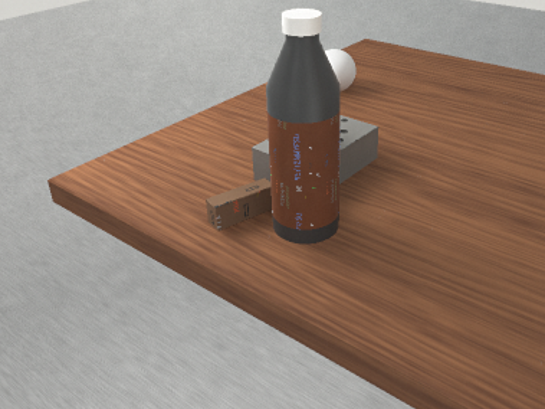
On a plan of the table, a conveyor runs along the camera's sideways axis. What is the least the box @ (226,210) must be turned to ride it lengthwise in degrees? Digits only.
33
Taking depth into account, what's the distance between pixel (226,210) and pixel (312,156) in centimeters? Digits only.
11
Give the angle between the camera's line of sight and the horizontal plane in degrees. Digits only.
33
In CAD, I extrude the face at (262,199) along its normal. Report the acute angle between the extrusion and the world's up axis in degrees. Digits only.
89
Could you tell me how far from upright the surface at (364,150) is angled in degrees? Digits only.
0
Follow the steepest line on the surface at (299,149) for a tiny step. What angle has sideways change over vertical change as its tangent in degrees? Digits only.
0
